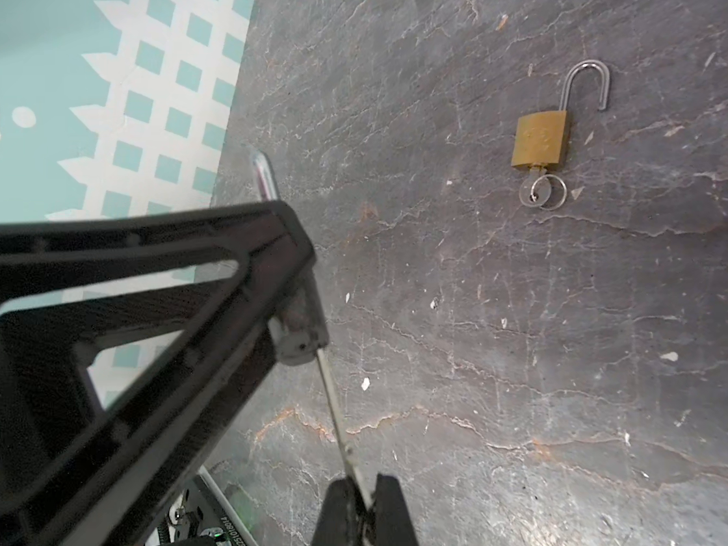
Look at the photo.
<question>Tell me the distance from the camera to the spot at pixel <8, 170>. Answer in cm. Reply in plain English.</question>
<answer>The spot at pixel <8, 170> appears at a camera distance of 48.3 cm.</answer>
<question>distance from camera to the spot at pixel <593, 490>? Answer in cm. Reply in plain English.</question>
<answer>The spot at pixel <593, 490> sits 18.1 cm from the camera.</answer>
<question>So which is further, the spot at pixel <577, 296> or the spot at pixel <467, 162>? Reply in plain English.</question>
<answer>Depth comparison of the spot at pixel <577, 296> and the spot at pixel <467, 162>: the farther is the spot at pixel <467, 162>.</answer>
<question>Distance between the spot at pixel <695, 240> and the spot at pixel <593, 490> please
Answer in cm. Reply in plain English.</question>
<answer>The distance separating the spot at pixel <695, 240> and the spot at pixel <593, 490> is roughly 10.2 cm.</answer>
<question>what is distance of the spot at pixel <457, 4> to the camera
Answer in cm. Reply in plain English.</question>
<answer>The distance from the camera to the spot at pixel <457, 4> is 27.8 cm.</answer>
